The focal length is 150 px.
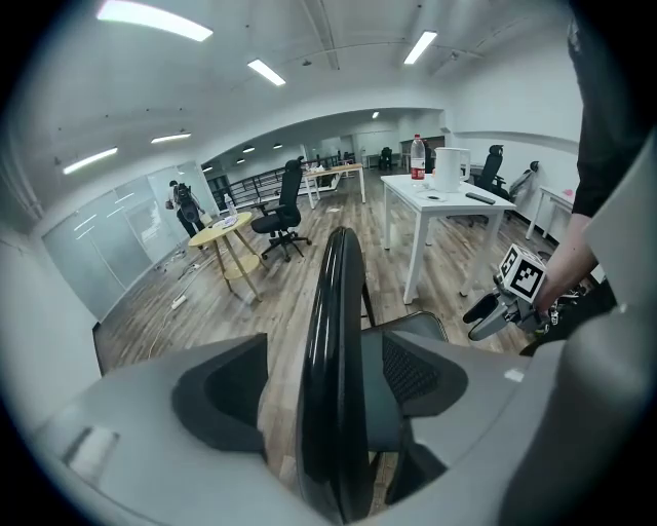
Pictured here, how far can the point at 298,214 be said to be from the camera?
72.14 inches

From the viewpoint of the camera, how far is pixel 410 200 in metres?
0.699

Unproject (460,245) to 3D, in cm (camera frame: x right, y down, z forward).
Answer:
(148.6, -16.1, 141.1)

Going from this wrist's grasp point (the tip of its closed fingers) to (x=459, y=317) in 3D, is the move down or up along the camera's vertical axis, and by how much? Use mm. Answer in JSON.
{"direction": "down", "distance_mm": 352}

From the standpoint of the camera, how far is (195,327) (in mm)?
1160

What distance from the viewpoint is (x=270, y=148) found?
14.373 ft

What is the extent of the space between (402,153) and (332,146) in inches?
114.91

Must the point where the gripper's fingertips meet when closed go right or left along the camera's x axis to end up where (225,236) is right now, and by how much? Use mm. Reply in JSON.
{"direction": "left", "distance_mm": 815}

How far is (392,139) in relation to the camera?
4.881m

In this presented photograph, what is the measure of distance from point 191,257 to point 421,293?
3696 millimetres

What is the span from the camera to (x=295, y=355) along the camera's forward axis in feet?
2.944

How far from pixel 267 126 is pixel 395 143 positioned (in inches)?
187.59

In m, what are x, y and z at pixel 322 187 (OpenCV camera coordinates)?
(-0.127, -2.223, 4.521)

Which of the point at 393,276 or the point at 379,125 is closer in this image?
the point at 393,276

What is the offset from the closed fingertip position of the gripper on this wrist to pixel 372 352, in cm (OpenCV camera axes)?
(13.6, 24.6, 33.2)

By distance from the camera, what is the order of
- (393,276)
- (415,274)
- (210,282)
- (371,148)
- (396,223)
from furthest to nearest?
(371,148) → (396,223) → (210,282) → (393,276) → (415,274)

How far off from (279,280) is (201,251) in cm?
230.1

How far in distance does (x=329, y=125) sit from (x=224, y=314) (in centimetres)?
589.0

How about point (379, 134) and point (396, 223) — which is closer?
point (396, 223)

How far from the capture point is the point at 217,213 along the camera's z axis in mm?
4893

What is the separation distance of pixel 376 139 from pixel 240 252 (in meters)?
6.202

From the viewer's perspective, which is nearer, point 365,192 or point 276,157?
point 365,192

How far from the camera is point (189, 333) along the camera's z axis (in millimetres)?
1100

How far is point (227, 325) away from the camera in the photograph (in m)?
1.158

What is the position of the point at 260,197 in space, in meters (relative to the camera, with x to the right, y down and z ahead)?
(-2.114, -1.959, 4.503)

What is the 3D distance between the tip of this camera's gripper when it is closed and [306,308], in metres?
1.154

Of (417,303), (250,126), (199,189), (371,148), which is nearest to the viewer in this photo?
(417,303)
